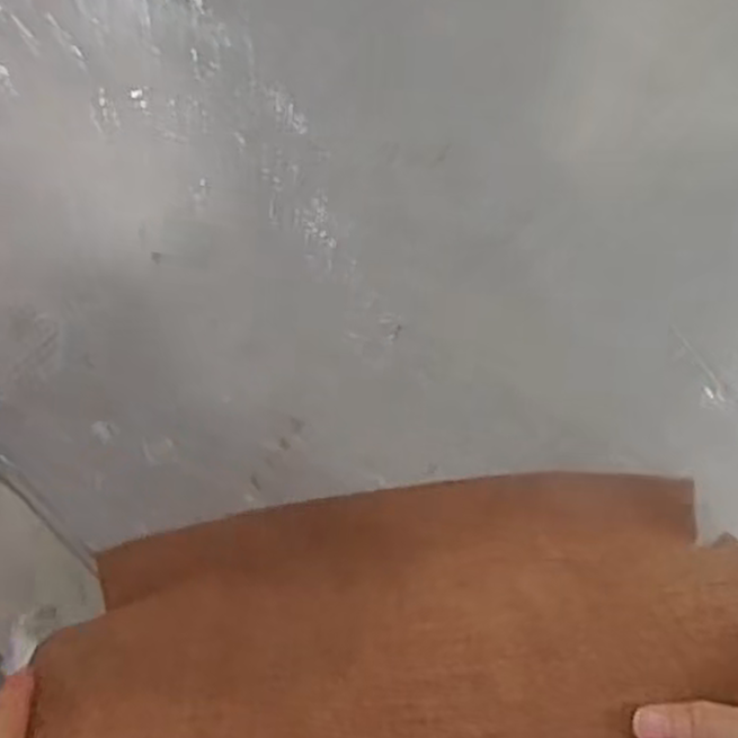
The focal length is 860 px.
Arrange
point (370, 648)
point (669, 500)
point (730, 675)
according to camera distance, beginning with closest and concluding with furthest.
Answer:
point (730, 675)
point (370, 648)
point (669, 500)

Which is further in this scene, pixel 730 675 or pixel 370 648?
pixel 370 648

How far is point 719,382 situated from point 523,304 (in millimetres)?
128

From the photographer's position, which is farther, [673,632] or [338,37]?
[338,37]

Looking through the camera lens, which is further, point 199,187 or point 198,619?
point 199,187

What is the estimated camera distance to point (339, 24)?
0.549 m

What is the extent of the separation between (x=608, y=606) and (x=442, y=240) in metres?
0.241

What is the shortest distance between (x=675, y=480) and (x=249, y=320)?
28.5cm

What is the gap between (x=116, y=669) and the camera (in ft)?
1.518

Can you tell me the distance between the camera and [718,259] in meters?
0.525

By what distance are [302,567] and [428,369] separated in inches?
5.78

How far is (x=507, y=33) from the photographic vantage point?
1.766 ft

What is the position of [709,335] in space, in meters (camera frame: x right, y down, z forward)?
(0.207, -0.020, 0.530)

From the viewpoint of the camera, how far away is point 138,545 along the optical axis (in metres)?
0.546

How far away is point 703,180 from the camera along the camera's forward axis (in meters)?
0.526

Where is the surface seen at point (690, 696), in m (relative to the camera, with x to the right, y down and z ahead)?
(0.153, 0.156, 0.397)

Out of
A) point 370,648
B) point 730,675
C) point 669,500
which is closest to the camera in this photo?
point 730,675

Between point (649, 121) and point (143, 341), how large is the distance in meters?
0.336

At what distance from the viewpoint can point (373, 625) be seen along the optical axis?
0.470 m

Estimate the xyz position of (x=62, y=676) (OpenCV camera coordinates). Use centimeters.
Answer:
(-16.9, 16.9, 45.7)

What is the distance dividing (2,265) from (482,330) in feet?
1.007

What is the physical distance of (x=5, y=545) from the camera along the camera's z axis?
4.573ft

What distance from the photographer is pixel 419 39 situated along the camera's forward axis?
543 mm
